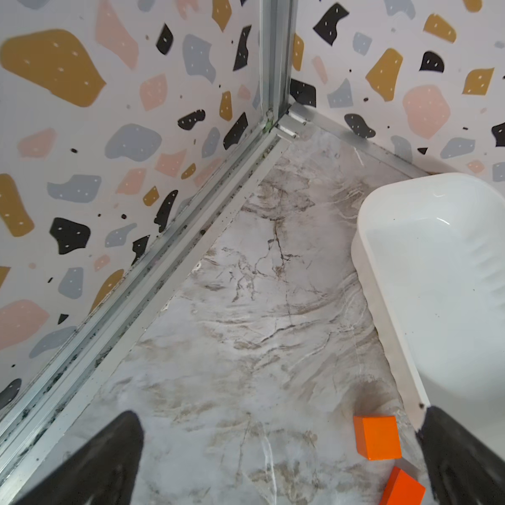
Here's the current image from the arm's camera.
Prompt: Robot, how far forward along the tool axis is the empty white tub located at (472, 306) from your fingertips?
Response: 7.6 inches.

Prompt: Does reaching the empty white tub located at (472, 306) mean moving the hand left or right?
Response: Right.

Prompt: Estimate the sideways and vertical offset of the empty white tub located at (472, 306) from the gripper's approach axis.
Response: Right: 8.3 inches, down: 3.7 inches.

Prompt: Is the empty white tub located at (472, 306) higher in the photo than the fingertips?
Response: Yes.

